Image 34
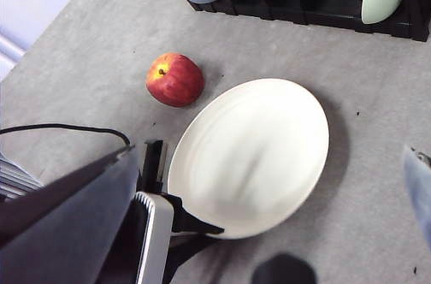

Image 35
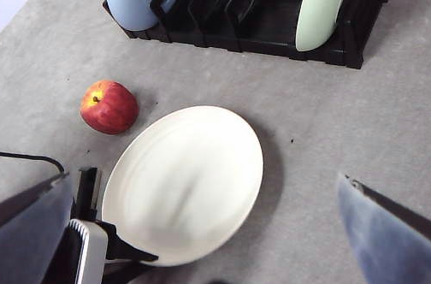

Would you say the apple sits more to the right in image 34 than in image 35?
yes
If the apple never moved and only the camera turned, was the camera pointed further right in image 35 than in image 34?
yes
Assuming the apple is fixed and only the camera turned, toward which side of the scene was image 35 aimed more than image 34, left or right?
right
